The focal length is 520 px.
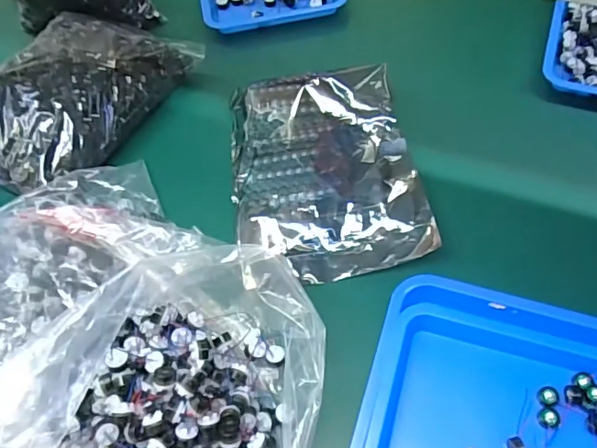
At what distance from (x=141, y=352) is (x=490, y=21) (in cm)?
74.5

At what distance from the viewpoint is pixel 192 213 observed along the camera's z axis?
0.917 m

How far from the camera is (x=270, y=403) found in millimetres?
582

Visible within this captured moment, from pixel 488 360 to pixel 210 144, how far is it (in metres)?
0.599

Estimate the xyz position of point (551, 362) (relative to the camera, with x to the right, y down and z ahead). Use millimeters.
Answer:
(285, 155, 563)

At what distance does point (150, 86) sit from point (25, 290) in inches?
14.82

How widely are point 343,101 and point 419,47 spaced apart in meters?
0.255

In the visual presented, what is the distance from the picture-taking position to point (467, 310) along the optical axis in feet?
1.969

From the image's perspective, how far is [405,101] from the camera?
96.7 centimetres

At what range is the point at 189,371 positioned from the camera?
0.534 m

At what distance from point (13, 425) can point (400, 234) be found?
1.503 ft

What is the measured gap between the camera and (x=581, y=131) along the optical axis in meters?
0.828

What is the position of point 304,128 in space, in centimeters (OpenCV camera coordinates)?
(0.8, -13.8, 75.1)

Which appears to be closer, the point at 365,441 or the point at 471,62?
the point at 365,441

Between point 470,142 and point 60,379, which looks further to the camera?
point 470,142

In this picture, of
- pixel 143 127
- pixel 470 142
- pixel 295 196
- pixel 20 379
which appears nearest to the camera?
pixel 20 379

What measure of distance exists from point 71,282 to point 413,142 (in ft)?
2.188

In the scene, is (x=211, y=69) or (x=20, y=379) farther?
(x=211, y=69)

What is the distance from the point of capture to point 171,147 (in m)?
0.891

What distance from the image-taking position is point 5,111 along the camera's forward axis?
29.24 inches

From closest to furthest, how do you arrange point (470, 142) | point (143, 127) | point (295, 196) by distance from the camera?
point (295, 196), point (143, 127), point (470, 142)

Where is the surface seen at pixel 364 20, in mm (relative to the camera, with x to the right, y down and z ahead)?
(121, -372, 939)

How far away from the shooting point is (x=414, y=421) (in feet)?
1.834
